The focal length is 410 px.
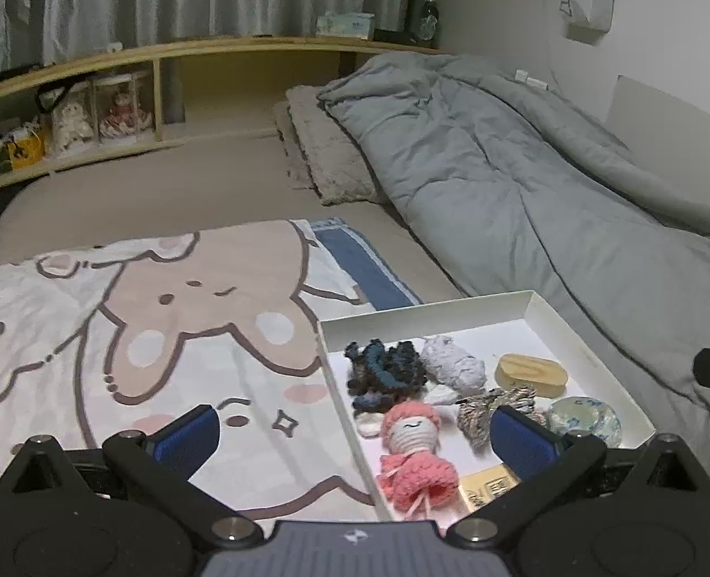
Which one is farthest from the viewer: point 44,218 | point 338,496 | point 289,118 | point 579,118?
point 289,118

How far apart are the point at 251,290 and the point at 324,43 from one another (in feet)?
2.784

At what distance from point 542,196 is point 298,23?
110.6 cm

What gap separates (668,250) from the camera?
500 millimetres

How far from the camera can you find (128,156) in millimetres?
984

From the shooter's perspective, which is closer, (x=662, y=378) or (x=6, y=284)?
(x=662, y=378)

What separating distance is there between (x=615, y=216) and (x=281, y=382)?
590 millimetres

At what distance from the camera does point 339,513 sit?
31.5 cm

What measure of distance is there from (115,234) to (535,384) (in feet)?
2.394

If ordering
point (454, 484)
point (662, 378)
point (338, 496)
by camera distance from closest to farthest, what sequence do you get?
point (454, 484), point (338, 496), point (662, 378)

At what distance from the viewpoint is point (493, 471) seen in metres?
0.331

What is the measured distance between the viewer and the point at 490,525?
0.058m

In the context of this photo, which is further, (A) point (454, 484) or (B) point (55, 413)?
(B) point (55, 413)

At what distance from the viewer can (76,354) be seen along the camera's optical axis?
0.422m

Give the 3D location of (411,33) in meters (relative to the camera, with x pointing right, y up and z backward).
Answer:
(0.208, 0.961, -1.322)

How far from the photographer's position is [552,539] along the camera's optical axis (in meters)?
0.051

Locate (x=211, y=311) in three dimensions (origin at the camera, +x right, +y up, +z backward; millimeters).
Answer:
(-189, -28, -518)

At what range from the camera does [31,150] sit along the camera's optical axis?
34.52 inches

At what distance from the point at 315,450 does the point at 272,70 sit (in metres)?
1.274

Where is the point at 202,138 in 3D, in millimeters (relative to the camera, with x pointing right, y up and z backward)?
(-433, 434, -1069)

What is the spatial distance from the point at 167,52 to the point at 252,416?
969 mm

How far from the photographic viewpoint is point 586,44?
84.7cm

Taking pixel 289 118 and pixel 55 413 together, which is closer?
pixel 55 413
